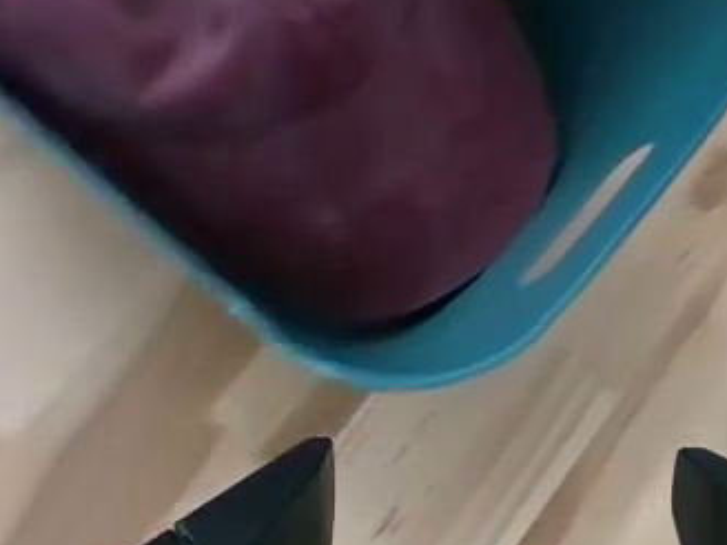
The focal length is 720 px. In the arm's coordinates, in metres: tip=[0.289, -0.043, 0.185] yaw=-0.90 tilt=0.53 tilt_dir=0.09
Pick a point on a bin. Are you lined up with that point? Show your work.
Bin: at (229, 107)
Where the gripper would land: (350, 447)
Gap right in the picture ~ -0.047 m
Gap up in the picture ~ 0.096 m
Picture right, in the arm's axes = (cos(yaw), sin(yaw)) = (cos(-0.90), sin(-0.90)) = (0.622, -0.783)
Picture up, in the arm's axes = (-sin(yaw), cos(yaw)) = (0.783, 0.622)
Move = gap right * picture right + gap up * picture up = -0.047 * (0.622, -0.783) + 0.096 * (0.783, 0.622) = (0.046, 0.097) m
New position = tip + move = (0.289, -0.043) + (0.046, 0.097) = (0.335, 0.054) m
Length of the move = sqrt(0.046**2 + 0.097**2) = 0.107 m
Lined up (within 0.02 m)? 0.107 >= 0.02, so no
